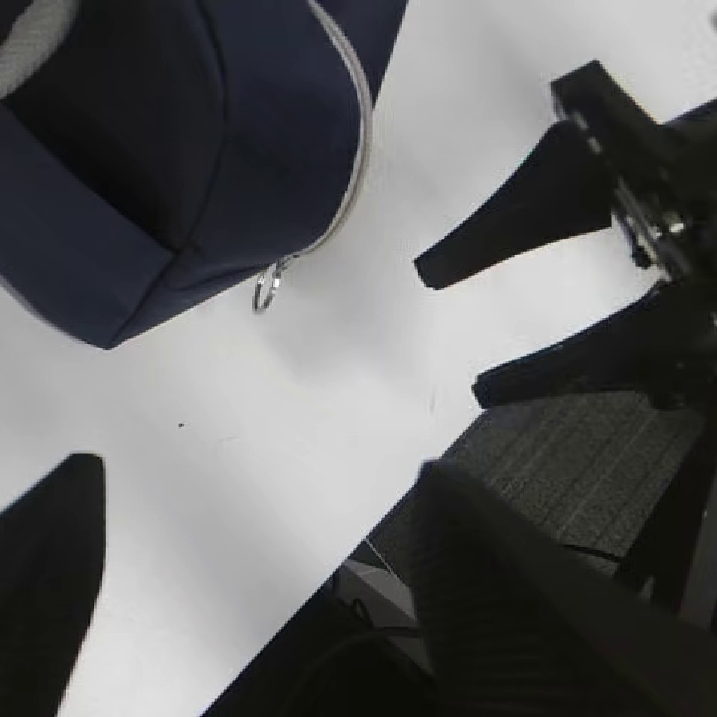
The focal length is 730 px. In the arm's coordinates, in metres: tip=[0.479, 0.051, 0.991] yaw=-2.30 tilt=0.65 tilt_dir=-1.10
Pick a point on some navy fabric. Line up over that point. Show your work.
Navy fabric: at (178, 150)
Where the gripper would land: (132, 514)
Error right in the picture ≈ -0.008 m (as if seen from straight overhead; perspective puts the point's pixel right of the landing spot)
Error up in the picture ≈ 0.093 m
Picture right, in the arm's axes = (cos(yaw), sin(yaw)) = (cos(-2.30), sin(-2.30)) = (-0.666, -0.746)
Picture up, in the arm's axes = (-sin(yaw), cos(yaw)) = (0.746, -0.666)
Move = error right × picture right + error up × picture up = -0.008 × (-0.666, -0.746) + 0.093 × (0.746, -0.666) = (0.075, -0.056) m
New position = tip + move = (0.479, 0.051) + (0.075, -0.056) = (0.554, -0.005) m
Length of the move = √(0.075² + (-0.056)²) = 0.094 m
Lined up to begin with (within 0.02 m)? 0.094 ≥ 0.02, so no
